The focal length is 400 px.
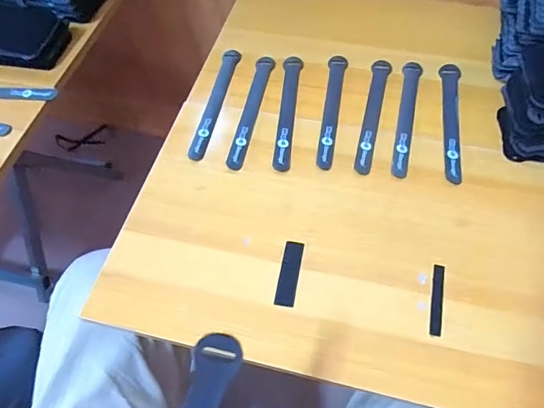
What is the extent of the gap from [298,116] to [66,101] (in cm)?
97.7

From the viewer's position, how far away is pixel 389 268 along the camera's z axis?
1.341 feet

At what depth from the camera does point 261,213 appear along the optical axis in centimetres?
43.6

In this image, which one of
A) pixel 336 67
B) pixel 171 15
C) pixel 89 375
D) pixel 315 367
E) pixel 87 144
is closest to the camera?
pixel 315 367

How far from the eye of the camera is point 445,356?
0.360m

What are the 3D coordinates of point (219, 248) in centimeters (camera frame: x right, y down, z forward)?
(-5.3, 4.5, 40.4)

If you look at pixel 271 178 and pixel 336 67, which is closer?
pixel 271 178

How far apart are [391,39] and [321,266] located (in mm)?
378

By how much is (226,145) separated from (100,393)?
29.9cm

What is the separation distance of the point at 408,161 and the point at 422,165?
17 millimetres

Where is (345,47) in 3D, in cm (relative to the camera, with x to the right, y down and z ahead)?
(10.7, -22.6, 58.3)

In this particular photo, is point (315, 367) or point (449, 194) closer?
point (315, 367)

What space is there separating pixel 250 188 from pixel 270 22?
0.314 m

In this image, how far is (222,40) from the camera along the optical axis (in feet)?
1.977

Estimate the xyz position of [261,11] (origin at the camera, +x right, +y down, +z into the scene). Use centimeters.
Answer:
(-1.7, -30.4, 63.7)

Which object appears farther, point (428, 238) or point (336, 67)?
point (336, 67)

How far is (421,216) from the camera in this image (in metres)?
0.435

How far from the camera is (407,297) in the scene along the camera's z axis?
392 millimetres

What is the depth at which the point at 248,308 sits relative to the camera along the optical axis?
15.09 inches

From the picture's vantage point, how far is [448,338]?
364mm

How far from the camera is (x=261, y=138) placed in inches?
19.63

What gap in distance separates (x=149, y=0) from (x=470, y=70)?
0.584 meters

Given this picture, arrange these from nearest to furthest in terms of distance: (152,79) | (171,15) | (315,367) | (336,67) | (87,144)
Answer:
1. (315,367)
2. (336,67)
3. (171,15)
4. (152,79)
5. (87,144)
